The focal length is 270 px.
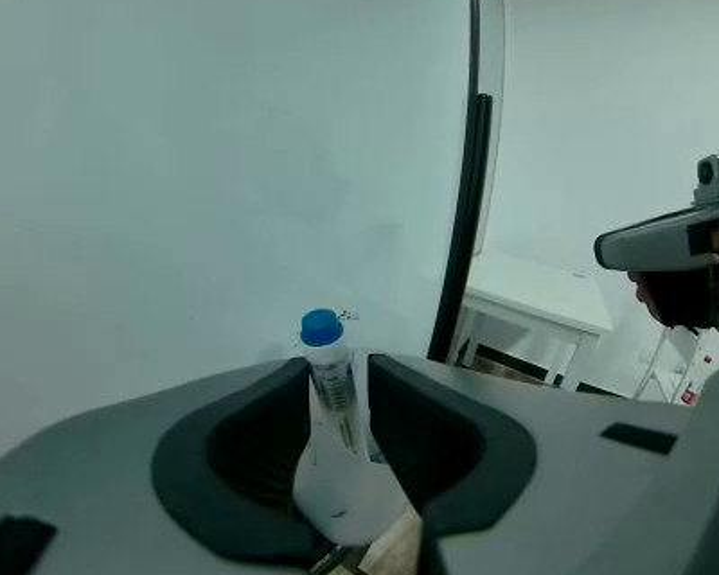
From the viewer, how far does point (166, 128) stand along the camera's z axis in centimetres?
5.4

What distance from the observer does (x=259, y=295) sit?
0.10 metres

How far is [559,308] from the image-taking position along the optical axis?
773mm

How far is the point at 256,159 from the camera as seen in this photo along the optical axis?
0.260 feet

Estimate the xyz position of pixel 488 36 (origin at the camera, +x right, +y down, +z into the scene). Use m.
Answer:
(0.645, -1.126, 0.880)

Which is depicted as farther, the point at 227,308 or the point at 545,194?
the point at 545,194

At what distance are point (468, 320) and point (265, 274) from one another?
1751 mm

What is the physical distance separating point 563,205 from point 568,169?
19.9 centimetres

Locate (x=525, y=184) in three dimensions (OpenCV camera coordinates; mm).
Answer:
(935, -533, 1320)

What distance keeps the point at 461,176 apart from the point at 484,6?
1.38m

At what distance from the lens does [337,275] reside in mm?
136

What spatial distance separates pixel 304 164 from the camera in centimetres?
9.6

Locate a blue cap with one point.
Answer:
[320, 327]

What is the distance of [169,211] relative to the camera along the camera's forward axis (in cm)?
6.4

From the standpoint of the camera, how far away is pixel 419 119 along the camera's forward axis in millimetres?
153

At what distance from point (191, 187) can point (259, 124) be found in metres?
0.03

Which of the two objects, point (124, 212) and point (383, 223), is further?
point (383, 223)

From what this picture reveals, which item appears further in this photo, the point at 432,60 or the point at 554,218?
the point at 554,218
